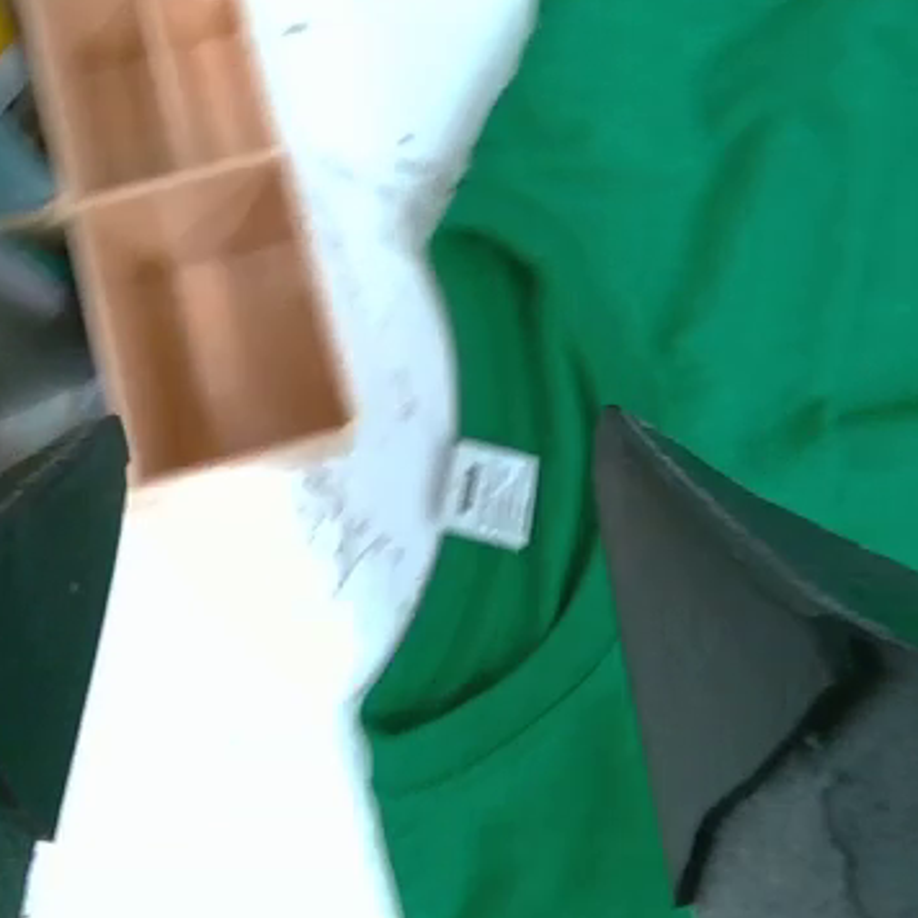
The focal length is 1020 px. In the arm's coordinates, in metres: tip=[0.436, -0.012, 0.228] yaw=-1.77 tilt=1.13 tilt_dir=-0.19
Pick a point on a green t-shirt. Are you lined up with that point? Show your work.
Green t-shirt: at (813, 197)
Going straight down, the gripper lands at: (376, 520)
Gap right in the image ≈ 0.161 m
Gap up in the image ≈ 0.115 m
Image right, in the arm's axes = (cos(yaw), sin(yaw)) = (cos(-1.77), sin(-1.77)) = (-0.198, -0.980)
Image up, in the arm's axes = (-sin(yaw), cos(yaw)) = (0.980, -0.198)
Move = gap right × image right + gap up × image up = 0.161 × (-0.198, -0.980) + 0.115 × (0.980, -0.198) = (0.081, -0.181) m
Goal = tip + move = (0.436, -0.012) + (0.081, -0.181) = (0.517, -0.193) m
Length of the move = √(0.081² + (-0.181)²) = 0.198 m
Lined up (within 0.02 m)? 0.198 ≥ 0.02, so no
